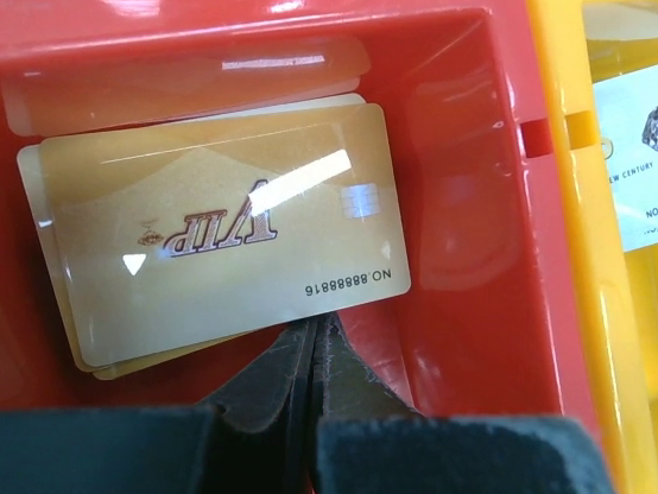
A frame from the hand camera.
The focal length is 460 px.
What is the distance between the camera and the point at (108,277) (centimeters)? 10.9 centimeters.
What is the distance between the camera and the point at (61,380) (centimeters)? 10.9 centimeters.
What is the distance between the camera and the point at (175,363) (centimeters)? 13.4 centimeters.
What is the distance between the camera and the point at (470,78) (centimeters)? 9.0 centimeters.
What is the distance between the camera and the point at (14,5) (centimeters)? 6.9 centimeters.
